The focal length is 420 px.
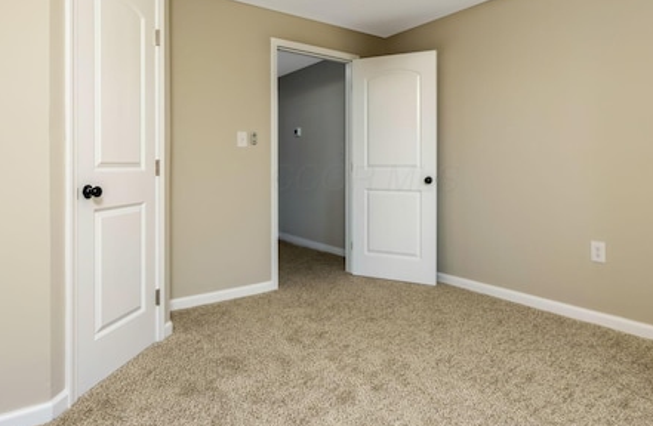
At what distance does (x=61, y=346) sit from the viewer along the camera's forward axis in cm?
186

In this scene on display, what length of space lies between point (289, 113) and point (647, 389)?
15.2ft

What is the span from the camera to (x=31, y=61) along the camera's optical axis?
164 cm

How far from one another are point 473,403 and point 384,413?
0.38 metres

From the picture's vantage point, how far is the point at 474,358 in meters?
2.15

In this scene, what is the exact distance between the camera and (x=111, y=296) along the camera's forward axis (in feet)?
7.02

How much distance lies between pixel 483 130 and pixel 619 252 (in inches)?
49.3

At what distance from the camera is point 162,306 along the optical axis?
252 cm

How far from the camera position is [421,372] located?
2.04 m

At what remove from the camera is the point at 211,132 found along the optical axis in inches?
121

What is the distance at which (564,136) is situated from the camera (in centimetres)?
258

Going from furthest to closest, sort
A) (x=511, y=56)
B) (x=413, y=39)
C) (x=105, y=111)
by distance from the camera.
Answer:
(x=413, y=39)
(x=511, y=56)
(x=105, y=111)

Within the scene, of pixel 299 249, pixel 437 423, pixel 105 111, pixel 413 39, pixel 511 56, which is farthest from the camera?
pixel 299 249

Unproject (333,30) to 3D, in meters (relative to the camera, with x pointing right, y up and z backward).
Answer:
(0.07, 1.63, -3.62)

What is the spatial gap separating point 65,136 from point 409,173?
96.7 inches

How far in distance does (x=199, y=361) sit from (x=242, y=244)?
1.15 meters

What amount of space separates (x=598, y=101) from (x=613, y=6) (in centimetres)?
55

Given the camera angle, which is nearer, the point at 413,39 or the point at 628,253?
the point at 628,253

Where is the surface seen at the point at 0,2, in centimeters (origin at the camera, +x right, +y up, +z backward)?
(-116, 77, -157)

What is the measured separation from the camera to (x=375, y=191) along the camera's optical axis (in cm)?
373

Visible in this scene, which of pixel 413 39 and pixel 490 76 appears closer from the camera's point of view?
pixel 490 76

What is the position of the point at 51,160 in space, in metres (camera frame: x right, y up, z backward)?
(-1.05, 0.21, -1.72)

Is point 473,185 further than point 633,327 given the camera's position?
Yes
